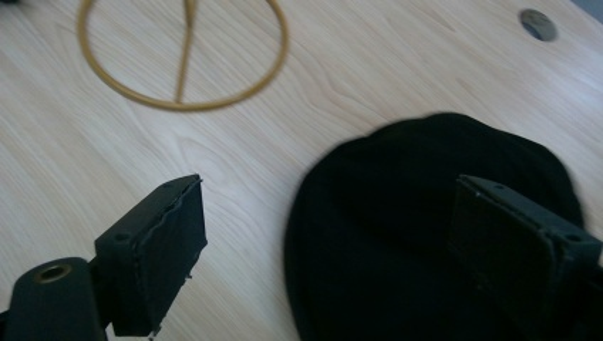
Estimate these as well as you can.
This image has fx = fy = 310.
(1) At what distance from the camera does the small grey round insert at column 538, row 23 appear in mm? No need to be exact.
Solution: 355 millimetres
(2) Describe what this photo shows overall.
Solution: A gripper with dark, worn jaws is above a pale wood-grain surface. A black, soft-looking item lies between and beneath the jaws towards the right, and a tan ring with a bar running to its rim is at the top left. A small round fitting is set into the surface near the top right corner.
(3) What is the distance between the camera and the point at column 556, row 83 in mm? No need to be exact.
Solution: 321 millimetres
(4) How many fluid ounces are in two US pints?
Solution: There are 32 US fluid ounces in two US pints.
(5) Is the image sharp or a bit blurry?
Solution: A bit blurry.
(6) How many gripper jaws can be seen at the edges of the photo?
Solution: There are two gripper jaws in view.
